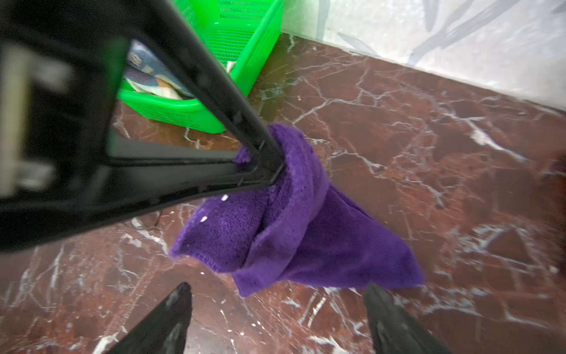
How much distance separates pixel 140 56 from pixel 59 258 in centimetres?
28.9

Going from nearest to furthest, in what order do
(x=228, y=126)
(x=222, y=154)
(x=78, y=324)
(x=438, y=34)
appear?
(x=228, y=126) < (x=222, y=154) < (x=78, y=324) < (x=438, y=34)

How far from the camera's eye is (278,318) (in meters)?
0.222

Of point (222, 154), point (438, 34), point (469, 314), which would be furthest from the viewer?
point (438, 34)

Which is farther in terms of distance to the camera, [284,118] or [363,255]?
[284,118]

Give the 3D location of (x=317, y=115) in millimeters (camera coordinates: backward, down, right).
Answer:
(-345, -101, 72)

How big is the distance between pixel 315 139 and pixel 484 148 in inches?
9.28

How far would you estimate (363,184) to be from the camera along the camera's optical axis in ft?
0.918

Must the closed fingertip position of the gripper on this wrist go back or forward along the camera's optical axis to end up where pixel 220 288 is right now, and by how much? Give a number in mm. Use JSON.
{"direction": "forward", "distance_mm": 148}

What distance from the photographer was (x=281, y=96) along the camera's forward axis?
0.377 m

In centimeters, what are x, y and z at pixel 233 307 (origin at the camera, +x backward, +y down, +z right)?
(-23.2, 14.1, -4.8)

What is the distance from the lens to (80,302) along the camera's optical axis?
255 mm

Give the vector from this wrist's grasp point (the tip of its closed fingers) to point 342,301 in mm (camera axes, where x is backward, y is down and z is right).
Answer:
(-128, 78, 76)

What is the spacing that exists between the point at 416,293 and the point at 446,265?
0.159ft

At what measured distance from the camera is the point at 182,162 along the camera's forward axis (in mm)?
73

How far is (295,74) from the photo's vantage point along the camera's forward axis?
399 millimetres

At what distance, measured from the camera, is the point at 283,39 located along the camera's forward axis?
0.456 meters

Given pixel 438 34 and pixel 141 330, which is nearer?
pixel 141 330

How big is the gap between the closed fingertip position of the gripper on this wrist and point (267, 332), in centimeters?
16.3

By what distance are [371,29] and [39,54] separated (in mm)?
502

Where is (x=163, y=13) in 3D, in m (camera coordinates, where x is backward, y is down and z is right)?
(-0.037, -0.028, -0.021)

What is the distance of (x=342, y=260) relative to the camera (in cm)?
22.4

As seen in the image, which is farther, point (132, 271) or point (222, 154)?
point (132, 271)

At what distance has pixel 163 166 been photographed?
0.070 meters

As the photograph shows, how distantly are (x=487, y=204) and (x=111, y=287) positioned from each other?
488 mm

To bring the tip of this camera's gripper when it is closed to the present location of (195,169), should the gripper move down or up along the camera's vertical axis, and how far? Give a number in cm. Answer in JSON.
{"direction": "up", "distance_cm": 5.3}

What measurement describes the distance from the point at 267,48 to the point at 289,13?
15.4 centimetres
